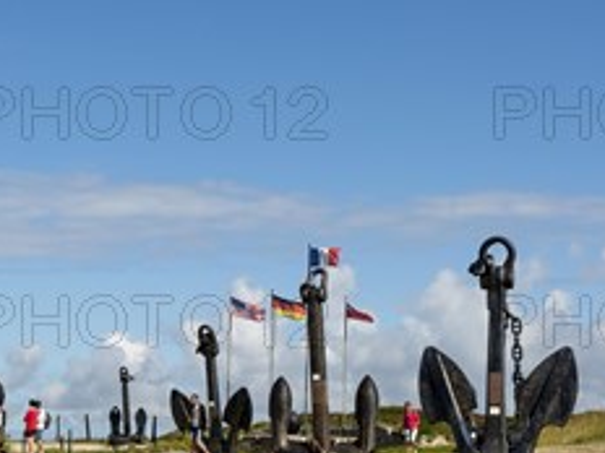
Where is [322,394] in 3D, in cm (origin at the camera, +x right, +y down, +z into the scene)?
(34, 297, 3193)

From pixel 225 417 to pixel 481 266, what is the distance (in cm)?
1185

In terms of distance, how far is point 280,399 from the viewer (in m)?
33.3

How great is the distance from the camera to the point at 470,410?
85.1 ft

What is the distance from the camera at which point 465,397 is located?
85.0 ft

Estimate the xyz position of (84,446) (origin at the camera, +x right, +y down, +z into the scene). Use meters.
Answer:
(-6.12, 6.20, 50.62)

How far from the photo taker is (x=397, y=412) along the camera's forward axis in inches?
2182

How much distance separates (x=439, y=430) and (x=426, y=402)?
25648 millimetres

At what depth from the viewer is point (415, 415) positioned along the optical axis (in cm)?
4581

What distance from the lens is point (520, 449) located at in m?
25.8

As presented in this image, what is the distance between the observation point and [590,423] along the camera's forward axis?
52.3m

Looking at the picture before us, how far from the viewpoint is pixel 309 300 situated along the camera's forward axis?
32730 mm

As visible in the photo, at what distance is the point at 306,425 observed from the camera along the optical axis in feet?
141

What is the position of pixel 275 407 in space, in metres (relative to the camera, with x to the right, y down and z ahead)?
(-0.51, 3.35, 33.38)
